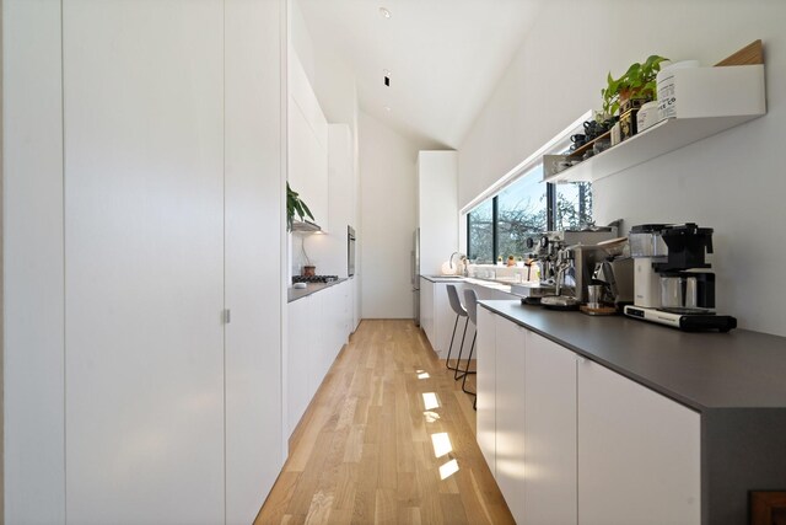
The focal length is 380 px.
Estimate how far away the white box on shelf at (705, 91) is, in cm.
115.6
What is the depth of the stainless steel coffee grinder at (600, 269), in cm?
171.5
